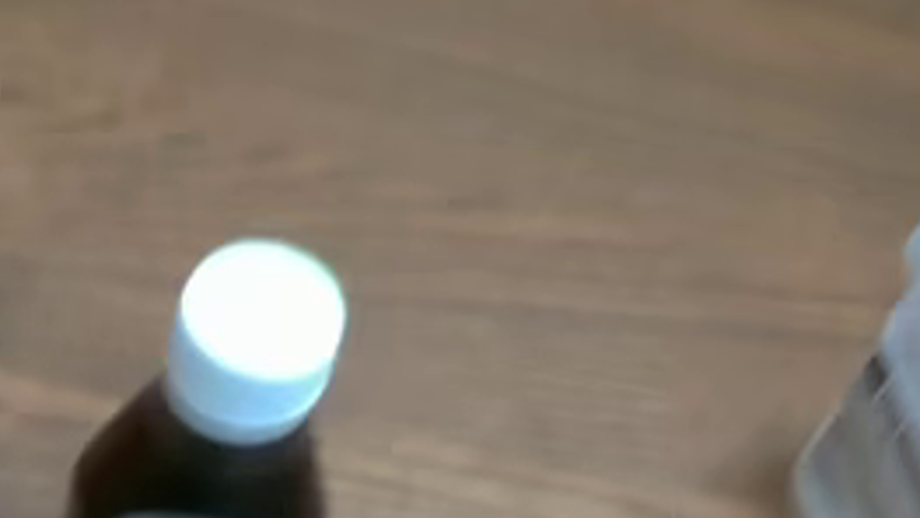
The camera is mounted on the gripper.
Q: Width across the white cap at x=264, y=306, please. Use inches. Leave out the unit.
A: 1.1
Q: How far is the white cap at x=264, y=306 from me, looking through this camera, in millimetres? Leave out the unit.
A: 205
